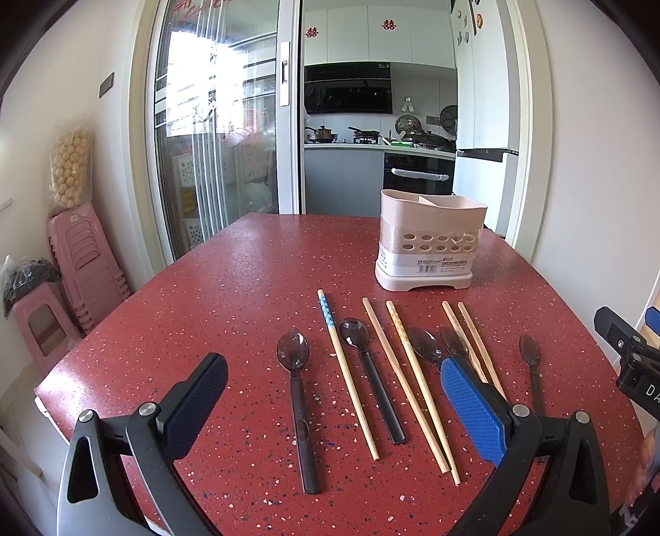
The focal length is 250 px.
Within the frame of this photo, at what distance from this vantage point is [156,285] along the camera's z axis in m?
0.370

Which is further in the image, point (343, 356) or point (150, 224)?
point (150, 224)

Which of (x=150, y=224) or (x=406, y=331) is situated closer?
(x=406, y=331)

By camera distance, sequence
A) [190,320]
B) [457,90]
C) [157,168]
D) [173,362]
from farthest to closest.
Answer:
[457,90] > [157,168] > [190,320] > [173,362]

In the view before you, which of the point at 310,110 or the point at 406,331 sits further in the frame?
the point at 310,110

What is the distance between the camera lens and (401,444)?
0.160m

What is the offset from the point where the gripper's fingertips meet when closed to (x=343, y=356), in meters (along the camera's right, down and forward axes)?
(0.010, 0.038, 0.109)

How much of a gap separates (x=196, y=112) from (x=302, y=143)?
42.6 cm

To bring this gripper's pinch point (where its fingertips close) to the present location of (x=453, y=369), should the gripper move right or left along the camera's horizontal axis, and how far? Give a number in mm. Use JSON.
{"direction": "right", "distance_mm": 51}

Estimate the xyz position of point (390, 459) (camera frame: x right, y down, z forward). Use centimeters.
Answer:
(4.2, 13.0, 15.0)

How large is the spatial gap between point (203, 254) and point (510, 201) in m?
0.833

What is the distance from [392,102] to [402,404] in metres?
2.567

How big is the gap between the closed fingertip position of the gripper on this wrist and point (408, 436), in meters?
0.110

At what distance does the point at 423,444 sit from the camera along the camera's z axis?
0.519 feet

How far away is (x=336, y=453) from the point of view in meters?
0.156

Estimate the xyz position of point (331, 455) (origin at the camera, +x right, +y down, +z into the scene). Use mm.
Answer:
(-1, 127, 155)

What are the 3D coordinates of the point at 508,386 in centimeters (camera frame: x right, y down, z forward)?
(17.5, 10.4, 19.4)

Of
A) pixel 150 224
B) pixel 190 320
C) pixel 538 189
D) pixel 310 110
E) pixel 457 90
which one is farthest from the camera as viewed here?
pixel 310 110

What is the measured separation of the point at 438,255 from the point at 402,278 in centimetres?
6.0

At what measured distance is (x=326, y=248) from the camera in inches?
19.38

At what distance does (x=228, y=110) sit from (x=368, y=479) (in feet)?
3.009

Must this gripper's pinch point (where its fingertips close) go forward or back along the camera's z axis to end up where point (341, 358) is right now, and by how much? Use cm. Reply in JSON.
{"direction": "forward", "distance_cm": 10.7}

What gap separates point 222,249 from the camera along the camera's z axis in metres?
0.497

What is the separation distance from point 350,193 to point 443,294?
1850mm

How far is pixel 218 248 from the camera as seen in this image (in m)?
0.502

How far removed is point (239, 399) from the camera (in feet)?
0.645

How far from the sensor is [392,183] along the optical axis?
6.238 feet
